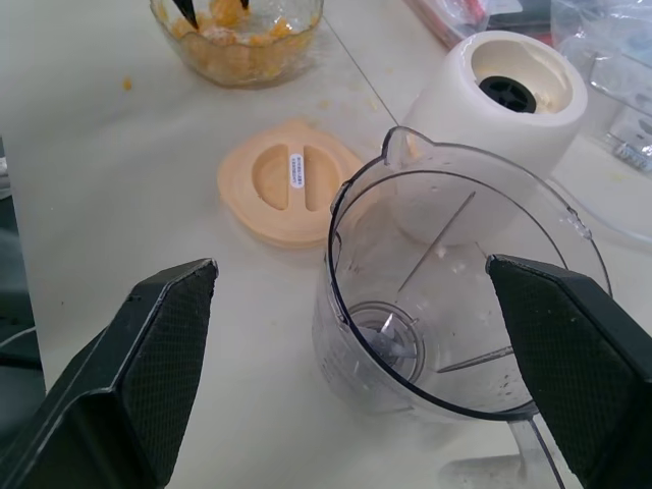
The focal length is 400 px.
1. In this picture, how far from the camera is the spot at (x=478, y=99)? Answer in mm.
262 mm
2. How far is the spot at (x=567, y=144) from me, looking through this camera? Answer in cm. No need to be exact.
27 cm
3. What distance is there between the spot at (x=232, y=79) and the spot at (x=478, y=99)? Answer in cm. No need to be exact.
23 cm
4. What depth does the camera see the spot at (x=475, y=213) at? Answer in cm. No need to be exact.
21 cm
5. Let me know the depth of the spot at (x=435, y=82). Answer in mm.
290 mm
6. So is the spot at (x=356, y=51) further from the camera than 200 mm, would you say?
Yes
